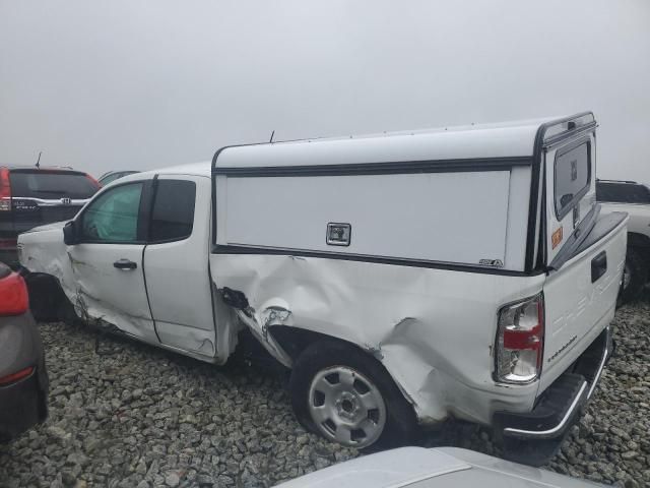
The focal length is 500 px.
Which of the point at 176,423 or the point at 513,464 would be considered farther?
the point at 176,423

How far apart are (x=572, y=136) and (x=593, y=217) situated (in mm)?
828

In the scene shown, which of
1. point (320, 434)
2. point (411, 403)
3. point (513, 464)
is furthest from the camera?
point (320, 434)

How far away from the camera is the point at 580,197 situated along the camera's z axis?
2.88 m

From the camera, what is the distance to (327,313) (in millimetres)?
2652

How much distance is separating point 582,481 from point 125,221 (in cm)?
336

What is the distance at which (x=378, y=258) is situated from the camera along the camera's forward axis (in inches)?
98.0

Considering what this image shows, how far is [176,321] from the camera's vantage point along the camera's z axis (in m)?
3.52

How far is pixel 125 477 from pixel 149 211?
1.78 meters

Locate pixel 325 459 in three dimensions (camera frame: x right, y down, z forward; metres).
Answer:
(0.00, 1.19, 2.79)

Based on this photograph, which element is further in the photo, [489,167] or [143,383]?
[143,383]

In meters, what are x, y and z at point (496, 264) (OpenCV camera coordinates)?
(0.74, 0.09, 2.16)

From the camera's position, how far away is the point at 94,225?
4074 mm

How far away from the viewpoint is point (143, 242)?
3631mm

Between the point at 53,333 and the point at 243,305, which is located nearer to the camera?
the point at 243,305

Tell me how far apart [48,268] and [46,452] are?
2189mm

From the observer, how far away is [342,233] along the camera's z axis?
2.61 meters

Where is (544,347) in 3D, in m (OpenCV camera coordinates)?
(0.97, 0.46, 2.22)

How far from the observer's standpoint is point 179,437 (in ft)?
9.95

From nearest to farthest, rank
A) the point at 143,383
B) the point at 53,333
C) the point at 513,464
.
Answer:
the point at 513,464
the point at 143,383
the point at 53,333

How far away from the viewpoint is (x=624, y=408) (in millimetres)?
3383

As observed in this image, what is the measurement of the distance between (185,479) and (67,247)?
8.12ft

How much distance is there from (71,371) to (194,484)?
171 centimetres
